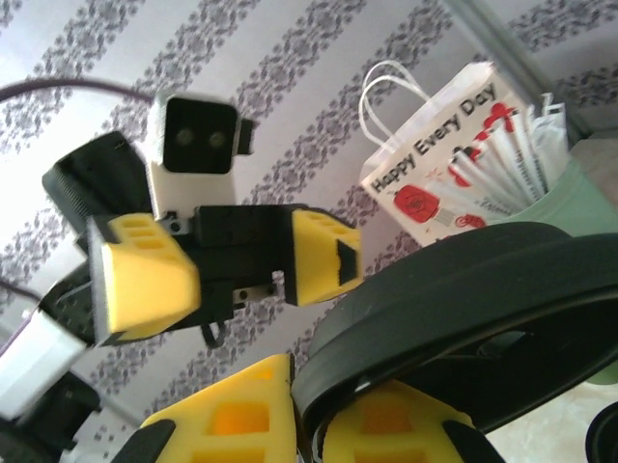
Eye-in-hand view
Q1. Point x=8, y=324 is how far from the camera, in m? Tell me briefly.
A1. Measured from the camera, point x=8, y=324 is 0.722 metres away.

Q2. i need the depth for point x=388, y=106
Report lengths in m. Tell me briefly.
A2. The depth of point x=388, y=106 is 0.693 metres.

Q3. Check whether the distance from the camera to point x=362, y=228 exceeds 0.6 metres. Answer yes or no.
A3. yes

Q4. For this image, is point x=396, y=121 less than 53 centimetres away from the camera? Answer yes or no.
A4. no

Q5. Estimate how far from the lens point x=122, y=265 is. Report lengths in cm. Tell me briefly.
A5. Seen from the camera, point x=122, y=265 lies at a depth of 13.7 centimetres.

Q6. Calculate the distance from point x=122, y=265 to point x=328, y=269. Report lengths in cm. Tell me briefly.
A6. As the crow flies, point x=122, y=265 to point x=328, y=269 is 10.2 centimetres.

